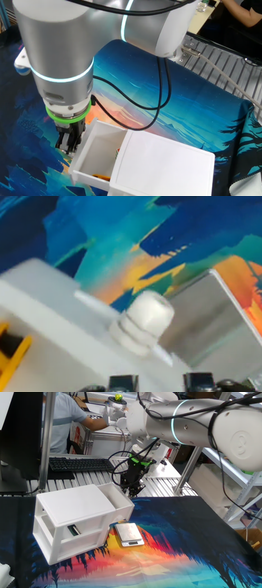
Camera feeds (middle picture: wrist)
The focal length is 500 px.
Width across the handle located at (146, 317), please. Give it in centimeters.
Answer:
Around 2.3cm across.
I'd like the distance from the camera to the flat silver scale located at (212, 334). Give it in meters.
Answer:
0.432m or so.
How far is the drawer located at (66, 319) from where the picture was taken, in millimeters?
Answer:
It's roughly 266mm from the lens.
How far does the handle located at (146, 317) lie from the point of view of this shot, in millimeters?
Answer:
Close to 282mm.
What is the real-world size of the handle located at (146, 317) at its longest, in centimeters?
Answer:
Approximately 3.6cm.
